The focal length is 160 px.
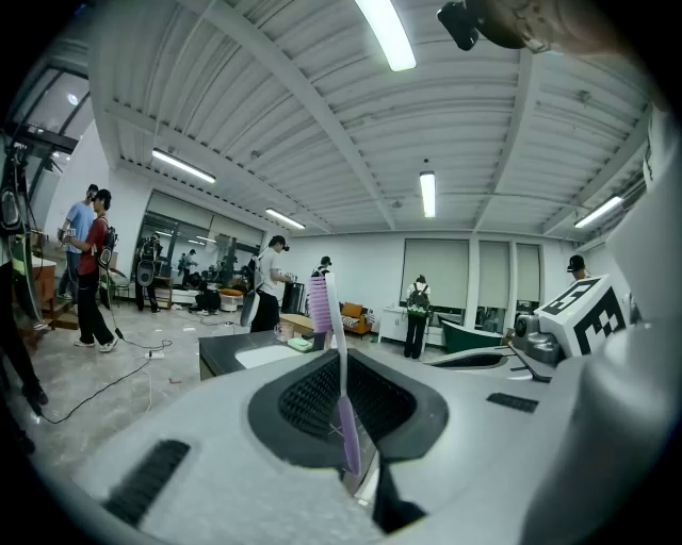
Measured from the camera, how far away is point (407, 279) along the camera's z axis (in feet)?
12.853

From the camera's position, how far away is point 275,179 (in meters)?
2.691

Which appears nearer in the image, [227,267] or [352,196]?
[352,196]

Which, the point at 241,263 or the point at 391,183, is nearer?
the point at 391,183

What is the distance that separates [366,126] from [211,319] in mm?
4138

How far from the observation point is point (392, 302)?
3957 mm

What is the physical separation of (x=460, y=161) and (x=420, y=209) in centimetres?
150.3

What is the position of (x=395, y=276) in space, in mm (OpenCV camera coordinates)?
(1426, 136, 4045)

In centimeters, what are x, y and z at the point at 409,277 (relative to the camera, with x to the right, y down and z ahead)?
(174.7, 16.0, 389.8)

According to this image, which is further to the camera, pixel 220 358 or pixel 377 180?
pixel 377 180

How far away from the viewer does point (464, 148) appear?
1.399m

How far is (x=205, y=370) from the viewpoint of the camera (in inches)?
19.71

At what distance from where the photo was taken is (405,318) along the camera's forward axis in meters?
3.232

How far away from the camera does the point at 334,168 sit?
7.572 ft

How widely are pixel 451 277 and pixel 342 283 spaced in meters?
2.894

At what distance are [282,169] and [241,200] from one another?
6.739ft

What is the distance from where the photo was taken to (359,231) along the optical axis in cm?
444.8
